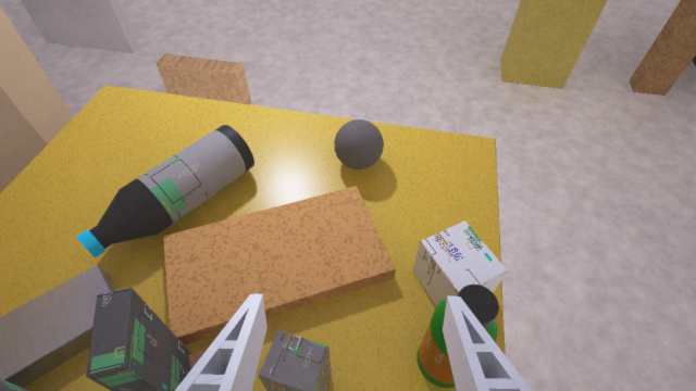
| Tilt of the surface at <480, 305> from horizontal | 0 deg |
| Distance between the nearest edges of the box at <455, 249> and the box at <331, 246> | 2.3 centimeters |
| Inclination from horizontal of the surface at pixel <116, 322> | 0 deg |
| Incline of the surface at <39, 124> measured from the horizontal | 90 deg |
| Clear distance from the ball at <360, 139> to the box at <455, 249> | 14.7 centimeters |
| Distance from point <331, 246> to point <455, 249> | 13.6 centimeters |
